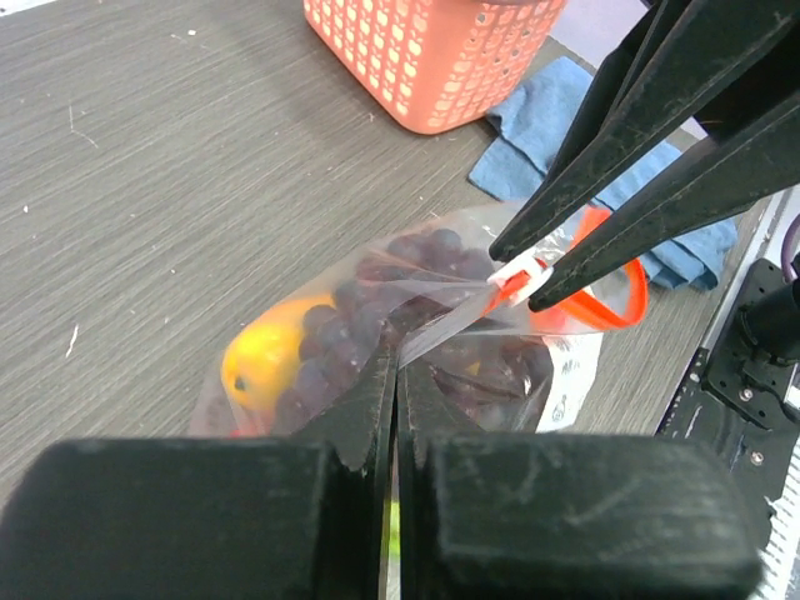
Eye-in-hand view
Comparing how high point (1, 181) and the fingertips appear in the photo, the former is higher.
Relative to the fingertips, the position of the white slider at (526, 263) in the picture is higher.
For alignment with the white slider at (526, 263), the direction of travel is right.
